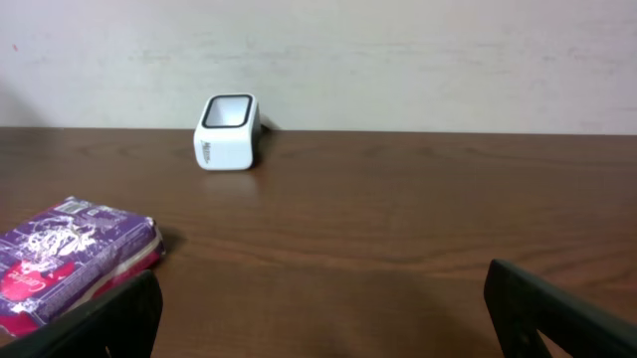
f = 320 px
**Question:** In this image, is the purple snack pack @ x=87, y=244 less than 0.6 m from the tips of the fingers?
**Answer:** yes

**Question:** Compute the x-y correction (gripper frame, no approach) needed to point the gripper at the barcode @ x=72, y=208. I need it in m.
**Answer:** left 0.254, down 0.096

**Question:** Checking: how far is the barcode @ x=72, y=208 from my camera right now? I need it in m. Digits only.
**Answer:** 0.332

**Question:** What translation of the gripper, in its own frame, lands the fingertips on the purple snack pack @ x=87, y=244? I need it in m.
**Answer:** left 0.201, down 0.098, forward 0.157

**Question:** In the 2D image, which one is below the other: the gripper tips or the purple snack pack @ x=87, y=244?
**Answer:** the gripper tips

